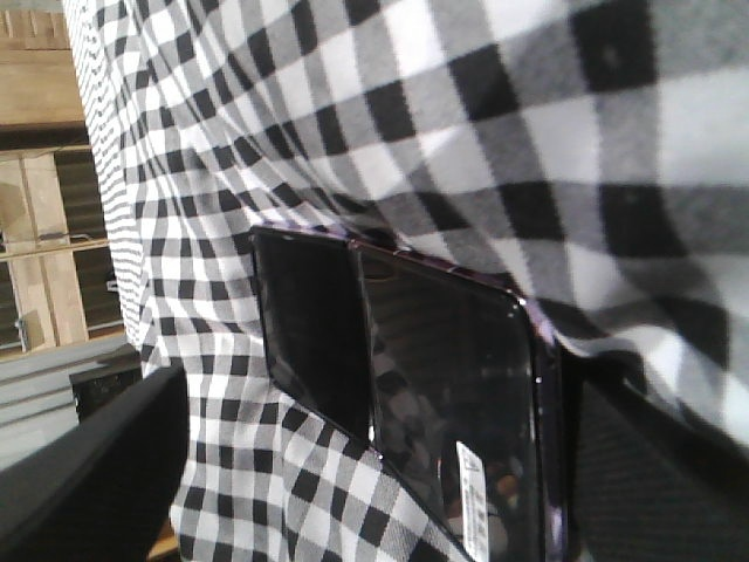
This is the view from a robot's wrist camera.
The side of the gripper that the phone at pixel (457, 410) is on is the right.
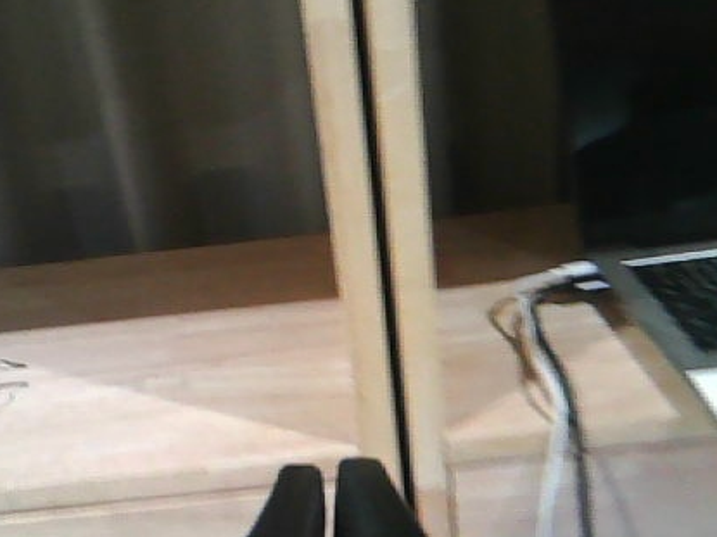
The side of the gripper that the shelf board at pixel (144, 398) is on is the left.
